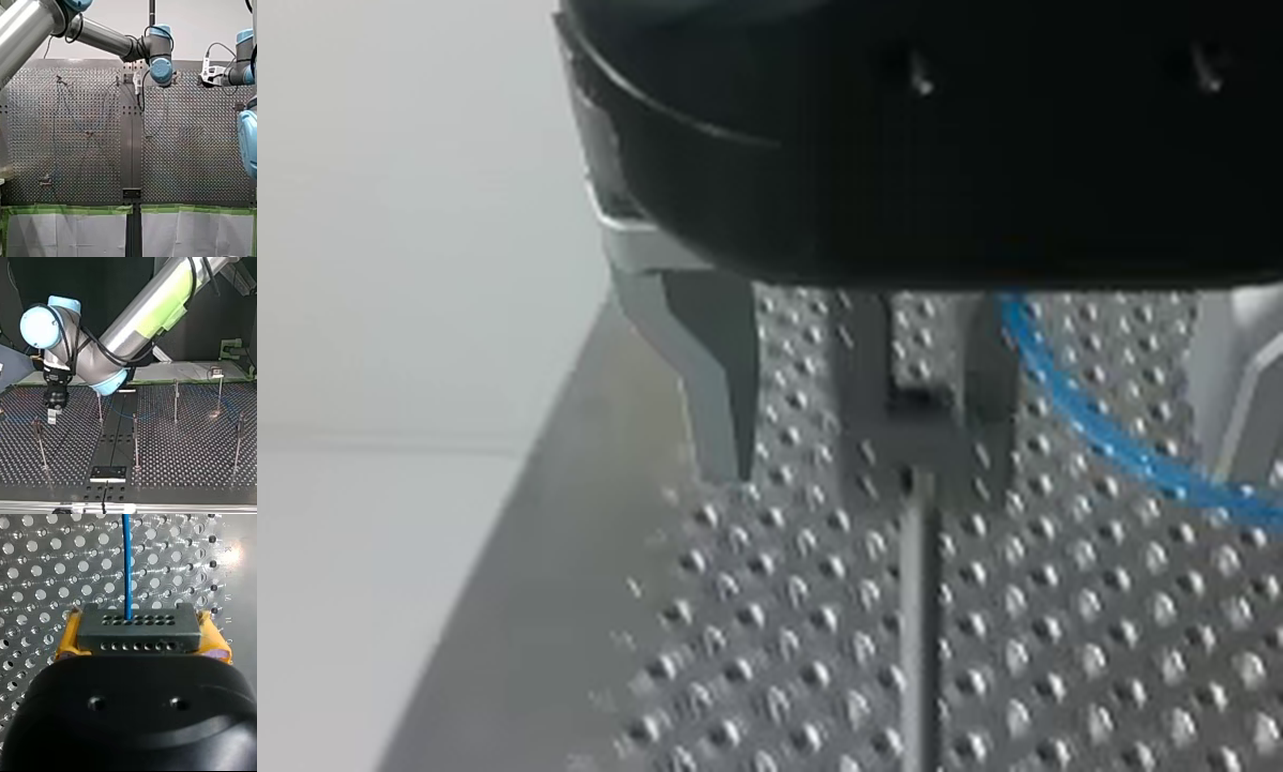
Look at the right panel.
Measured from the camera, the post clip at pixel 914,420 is 215 mm away.
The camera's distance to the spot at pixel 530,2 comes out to 1231 mm.
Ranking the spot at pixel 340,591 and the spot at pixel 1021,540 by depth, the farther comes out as the spot at pixel 340,591.
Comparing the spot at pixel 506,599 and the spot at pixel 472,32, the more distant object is the spot at pixel 472,32.
